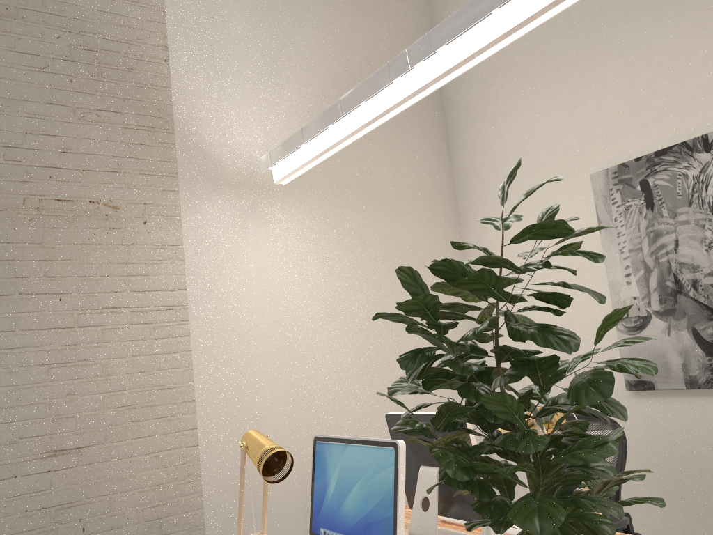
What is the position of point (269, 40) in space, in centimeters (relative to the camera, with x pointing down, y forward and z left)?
(-141, 366, 51)

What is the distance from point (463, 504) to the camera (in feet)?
7.60

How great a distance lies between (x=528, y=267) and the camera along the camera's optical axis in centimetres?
109

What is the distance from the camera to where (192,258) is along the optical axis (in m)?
3.16

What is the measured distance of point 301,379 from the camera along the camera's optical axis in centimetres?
339

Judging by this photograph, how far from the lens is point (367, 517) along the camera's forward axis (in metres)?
1.81

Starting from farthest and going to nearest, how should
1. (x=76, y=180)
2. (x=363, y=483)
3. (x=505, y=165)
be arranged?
(x=505, y=165)
(x=76, y=180)
(x=363, y=483)

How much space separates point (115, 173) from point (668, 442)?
3060 millimetres

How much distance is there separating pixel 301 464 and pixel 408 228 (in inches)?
64.1

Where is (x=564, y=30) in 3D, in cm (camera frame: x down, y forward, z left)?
(-143, 358, -120)

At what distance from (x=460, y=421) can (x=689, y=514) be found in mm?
2528

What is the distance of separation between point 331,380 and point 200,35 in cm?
205

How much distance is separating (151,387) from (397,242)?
1765 mm

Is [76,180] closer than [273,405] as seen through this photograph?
Yes

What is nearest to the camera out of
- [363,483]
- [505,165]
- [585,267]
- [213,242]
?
[363,483]

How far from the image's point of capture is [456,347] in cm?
111

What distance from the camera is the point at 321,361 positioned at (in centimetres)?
348

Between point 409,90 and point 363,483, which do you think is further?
point 409,90

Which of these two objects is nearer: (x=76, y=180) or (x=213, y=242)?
(x=76, y=180)

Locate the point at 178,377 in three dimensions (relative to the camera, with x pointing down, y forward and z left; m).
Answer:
(0.49, 3.01, 0.87)

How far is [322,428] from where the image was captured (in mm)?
3415

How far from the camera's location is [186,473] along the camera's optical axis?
2.96 meters

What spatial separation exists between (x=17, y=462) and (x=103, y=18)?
2148mm
